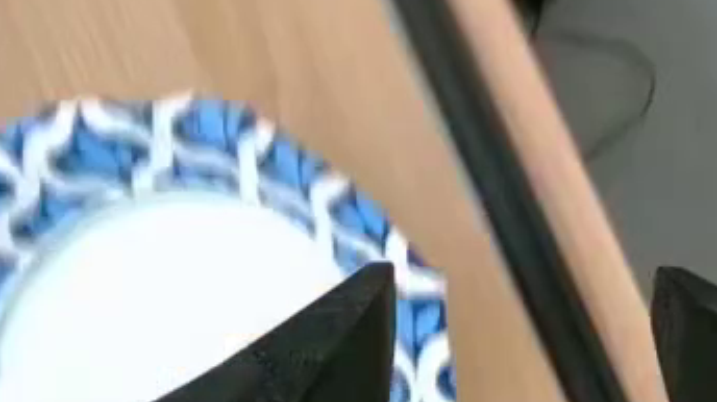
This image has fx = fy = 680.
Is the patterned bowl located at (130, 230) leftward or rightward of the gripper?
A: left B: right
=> A
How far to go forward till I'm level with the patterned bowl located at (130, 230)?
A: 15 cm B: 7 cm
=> B
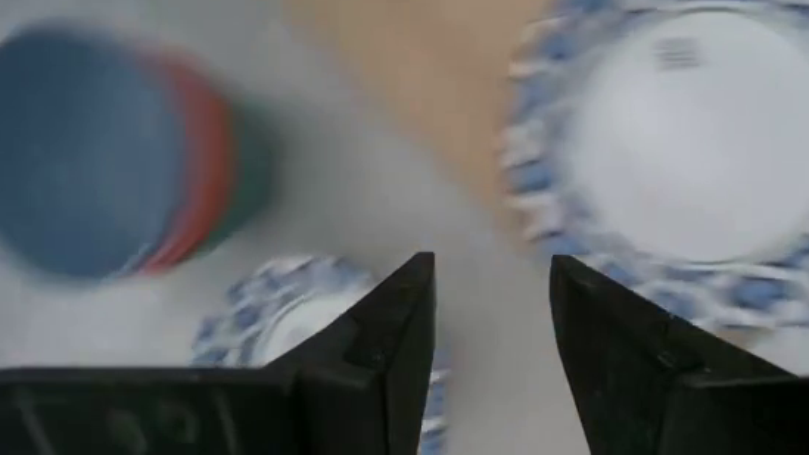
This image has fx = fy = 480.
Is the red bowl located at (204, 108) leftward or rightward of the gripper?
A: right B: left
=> B
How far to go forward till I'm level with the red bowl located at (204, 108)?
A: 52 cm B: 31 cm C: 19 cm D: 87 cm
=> C
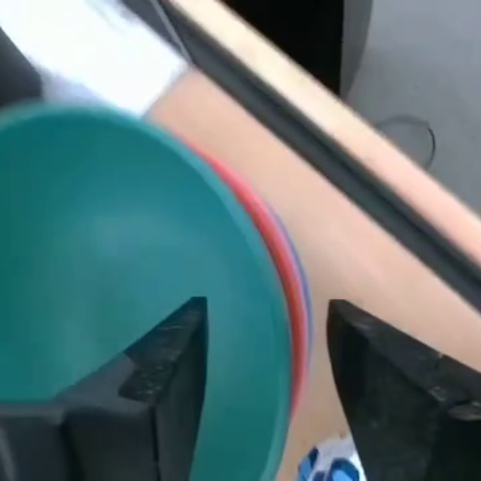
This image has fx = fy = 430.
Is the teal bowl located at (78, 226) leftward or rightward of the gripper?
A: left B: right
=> A
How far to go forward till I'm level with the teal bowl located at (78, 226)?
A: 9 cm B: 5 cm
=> A
